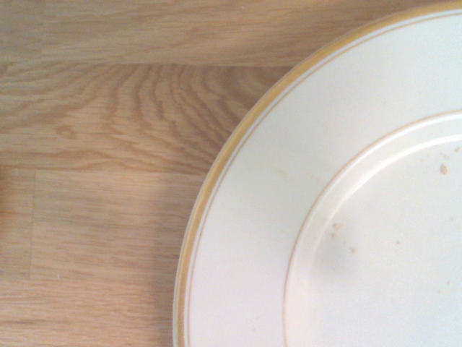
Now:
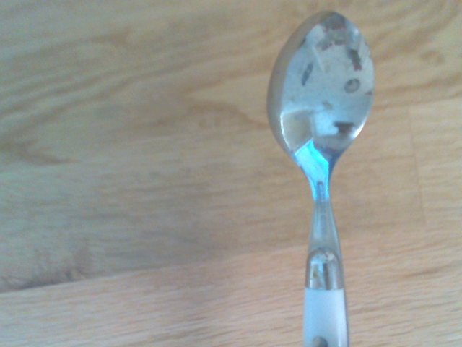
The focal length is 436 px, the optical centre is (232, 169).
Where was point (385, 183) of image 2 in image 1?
[2, 234]
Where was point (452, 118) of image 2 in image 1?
[72, 188]
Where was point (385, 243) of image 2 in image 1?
out of view
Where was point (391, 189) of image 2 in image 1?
[6, 241]
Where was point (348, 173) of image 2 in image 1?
out of view
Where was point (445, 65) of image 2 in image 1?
[75, 139]
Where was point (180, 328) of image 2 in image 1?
out of view
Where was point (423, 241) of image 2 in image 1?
[24, 294]
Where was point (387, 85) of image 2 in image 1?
[20, 147]
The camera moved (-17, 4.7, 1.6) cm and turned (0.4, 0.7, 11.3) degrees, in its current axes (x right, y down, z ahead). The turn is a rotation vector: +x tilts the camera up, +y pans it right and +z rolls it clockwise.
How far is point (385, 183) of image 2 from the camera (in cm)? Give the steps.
Match in image 1: (2, 234)
Lens distortion: small
Without the rotation = (2, 234) rotated by (-0.4, -0.7, -11.3) degrees = (13, 282)
Parallax in x = 13 − 385 = -372 px
Pixels from centre = 13 − 232 = -219 px
Depth = (focal length × move right − pixels from centre × move ahead) ÷ parallax = (436 × (-17) − (-219) × 1.6) ÷ (-372) = (-7412 − (-350.4)) ÷ (-372) = -7061.6 ÷ (-372) = 19.0 cm
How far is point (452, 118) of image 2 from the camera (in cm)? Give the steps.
Match in image 1: (72, 188)
Lens distortion: small
Without the rotation = (72, 188) rotated by (-0.4, -0.7, -11.3) degrees = (73, 223)
Parallax in x = 73 − 452 = -379 px
Pixels from centre = 73 − 232 = -159 px
Depth = (focal length × move right − pixels from centre × move ahead) ÷ parallax = (436 × (-17) − (-159) × 1.6) ÷ (-379) = (-7412 − (-254.4)) ÷ (-379) = -7157.6 ÷ (-379) = 18.9 cm
